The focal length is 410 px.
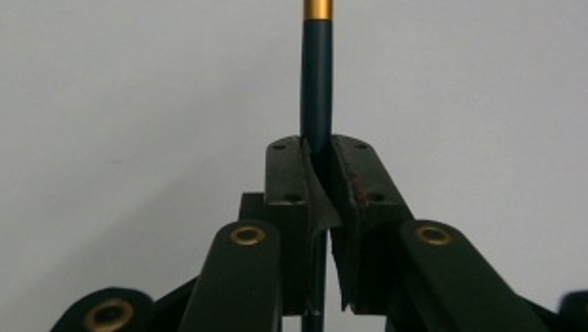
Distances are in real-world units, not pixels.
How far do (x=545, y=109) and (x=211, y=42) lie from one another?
182mm

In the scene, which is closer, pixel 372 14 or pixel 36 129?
pixel 36 129

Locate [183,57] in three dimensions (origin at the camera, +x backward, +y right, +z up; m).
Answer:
(-0.208, -0.057, 0.056)

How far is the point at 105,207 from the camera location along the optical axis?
0.179 metres

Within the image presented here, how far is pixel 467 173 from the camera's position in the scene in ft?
0.680

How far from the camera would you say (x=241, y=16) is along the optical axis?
8.68 inches

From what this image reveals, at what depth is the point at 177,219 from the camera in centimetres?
18.2

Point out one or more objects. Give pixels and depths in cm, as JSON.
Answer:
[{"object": "pen", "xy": [315, 67], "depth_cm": 8.7}]

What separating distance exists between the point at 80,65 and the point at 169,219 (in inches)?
3.62

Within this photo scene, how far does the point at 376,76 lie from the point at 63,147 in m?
0.159

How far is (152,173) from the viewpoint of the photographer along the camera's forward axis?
18.7 cm

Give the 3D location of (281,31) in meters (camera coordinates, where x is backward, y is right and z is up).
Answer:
(-0.220, -0.007, 0.073)

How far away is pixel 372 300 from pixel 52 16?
0.707 feet

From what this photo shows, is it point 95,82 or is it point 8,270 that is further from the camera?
point 95,82

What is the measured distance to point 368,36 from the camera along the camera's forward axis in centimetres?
22.6

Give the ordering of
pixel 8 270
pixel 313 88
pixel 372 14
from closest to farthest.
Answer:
pixel 313 88 → pixel 8 270 → pixel 372 14

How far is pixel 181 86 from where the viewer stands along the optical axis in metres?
0.203

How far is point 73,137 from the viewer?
0.614 ft
